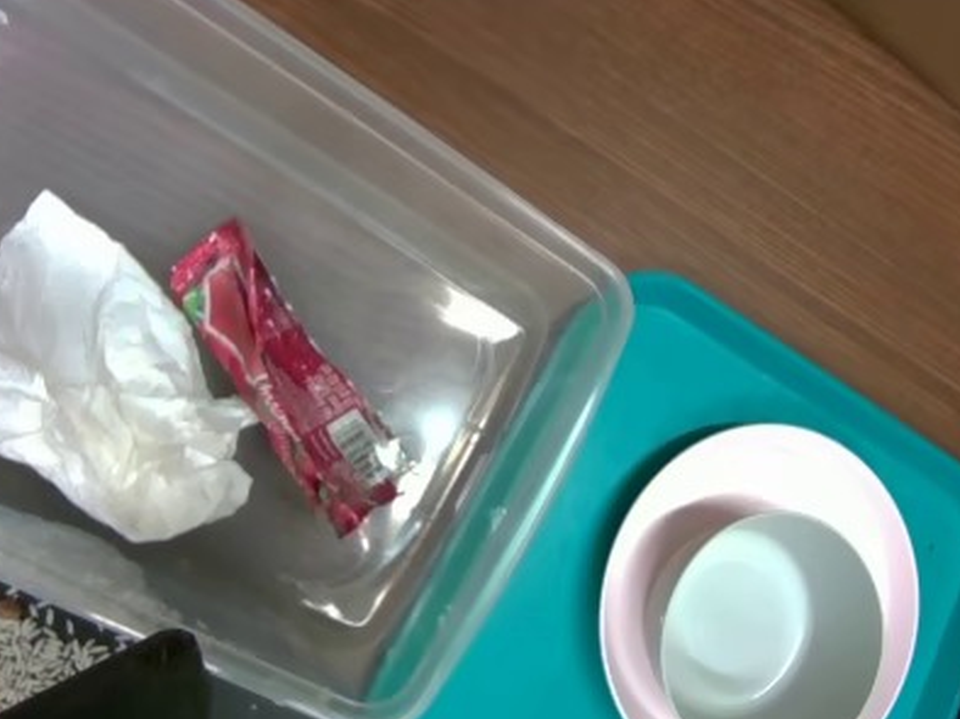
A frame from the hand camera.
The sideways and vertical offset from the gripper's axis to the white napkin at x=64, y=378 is 19.1 centimeters left and 4.8 centimeters down.
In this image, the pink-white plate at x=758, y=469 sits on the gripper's right.
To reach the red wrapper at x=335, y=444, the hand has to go left.
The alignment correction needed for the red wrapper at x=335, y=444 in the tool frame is 10.4 centimeters left and 8.7 centimeters down.
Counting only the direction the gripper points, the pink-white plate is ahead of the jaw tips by 28.5 centimeters.
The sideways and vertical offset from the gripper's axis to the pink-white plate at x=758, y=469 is 8.8 centimeters right and 14.5 centimeters down.
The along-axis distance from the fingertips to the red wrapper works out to 20.8 centimeters.
